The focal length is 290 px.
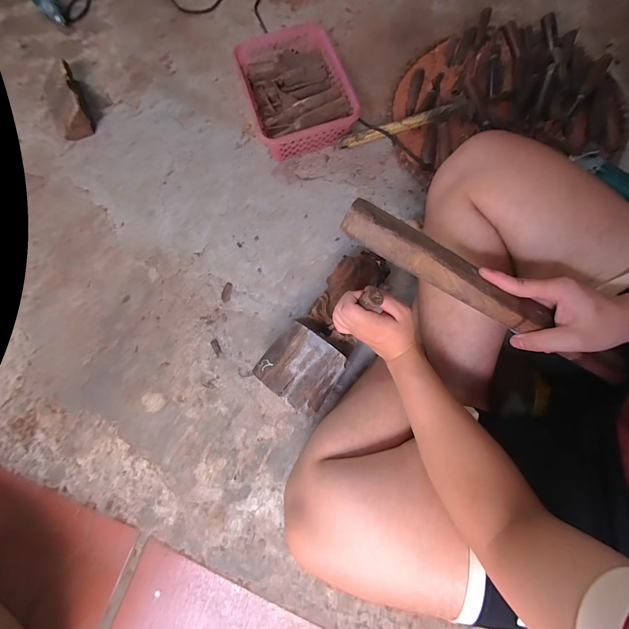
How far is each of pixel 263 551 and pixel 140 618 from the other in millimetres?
237

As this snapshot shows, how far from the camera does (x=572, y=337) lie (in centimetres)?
28.9

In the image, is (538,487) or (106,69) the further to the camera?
(106,69)

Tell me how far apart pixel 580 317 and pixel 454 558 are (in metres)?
0.28

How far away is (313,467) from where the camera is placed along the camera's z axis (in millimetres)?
383

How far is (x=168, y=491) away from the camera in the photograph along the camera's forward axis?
54.2 centimetres

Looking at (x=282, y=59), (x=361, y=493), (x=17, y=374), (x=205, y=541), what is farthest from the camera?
(x=282, y=59)

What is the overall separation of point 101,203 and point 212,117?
1.119ft

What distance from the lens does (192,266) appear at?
0.63 m

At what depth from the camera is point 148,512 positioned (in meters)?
0.54

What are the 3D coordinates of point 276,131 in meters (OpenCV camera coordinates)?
(-0.086, -0.413, 0.644)

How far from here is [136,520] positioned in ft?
1.76

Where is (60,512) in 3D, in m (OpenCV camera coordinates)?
(-0.485, 0.379, 0.546)

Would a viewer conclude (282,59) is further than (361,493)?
Yes

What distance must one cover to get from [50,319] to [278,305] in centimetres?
50.1

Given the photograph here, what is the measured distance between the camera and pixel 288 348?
47.0cm

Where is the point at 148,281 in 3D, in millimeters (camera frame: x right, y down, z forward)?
(-362, -72, 624)

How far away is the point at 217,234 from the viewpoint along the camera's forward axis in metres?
0.64

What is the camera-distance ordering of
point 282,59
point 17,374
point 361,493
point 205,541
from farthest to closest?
point 282,59 → point 17,374 → point 205,541 → point 361,493

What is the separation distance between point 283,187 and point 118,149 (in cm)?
41.8

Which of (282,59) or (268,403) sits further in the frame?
(282,59)

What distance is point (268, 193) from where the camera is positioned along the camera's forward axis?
65.8 centimetres

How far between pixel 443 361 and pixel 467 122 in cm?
56.0
